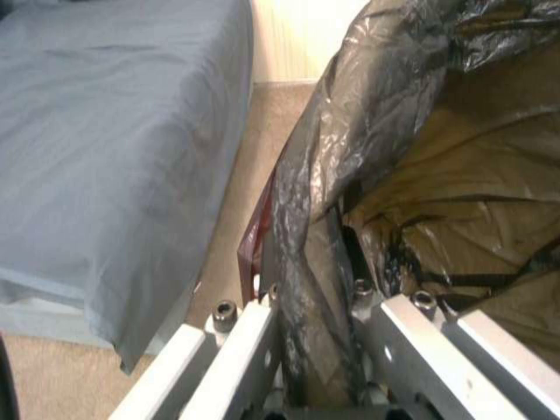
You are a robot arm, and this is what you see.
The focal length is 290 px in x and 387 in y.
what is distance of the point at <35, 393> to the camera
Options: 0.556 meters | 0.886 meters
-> 0.556 meters
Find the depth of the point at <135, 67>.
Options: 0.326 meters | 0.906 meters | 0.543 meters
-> 0.543 meters
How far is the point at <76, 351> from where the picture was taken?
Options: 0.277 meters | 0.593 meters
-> 0.593 meters
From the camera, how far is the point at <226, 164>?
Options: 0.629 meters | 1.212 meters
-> 0.629 meters
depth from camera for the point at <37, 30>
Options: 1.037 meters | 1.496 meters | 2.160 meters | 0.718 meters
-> 0.718 meters
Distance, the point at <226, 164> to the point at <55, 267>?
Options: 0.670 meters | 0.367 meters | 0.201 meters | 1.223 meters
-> 0.367 meters
